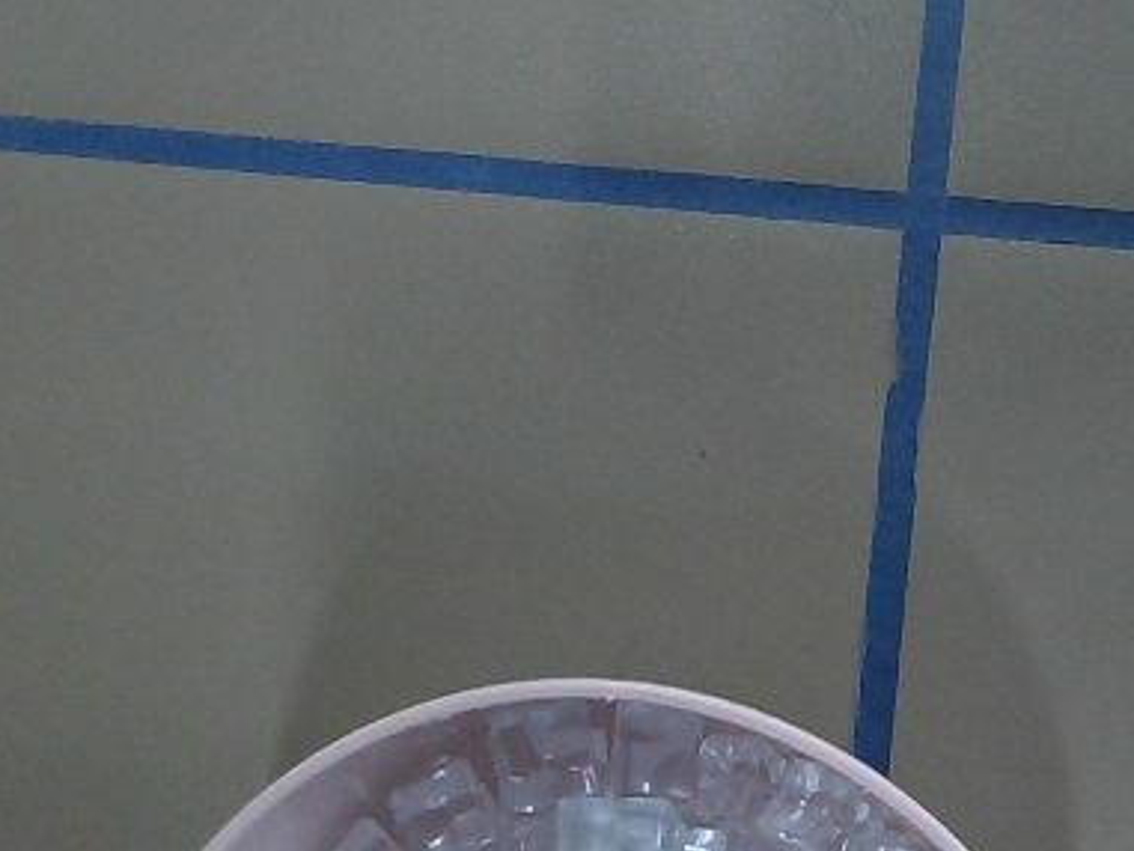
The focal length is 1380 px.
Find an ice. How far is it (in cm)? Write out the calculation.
Position in the image: (617, 837)
Opposite edges: (558, 848), (674, 848)
Size in pixels = 674 - 558 = 116 px
Actual size ≈ 2.4 cm
Depth = focal length · actual size / size in pixels = 1380 · 2.4 / 116 = 28.6 cm
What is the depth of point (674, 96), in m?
0.37
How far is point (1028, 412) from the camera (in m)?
0.35
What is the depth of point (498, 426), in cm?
36.8
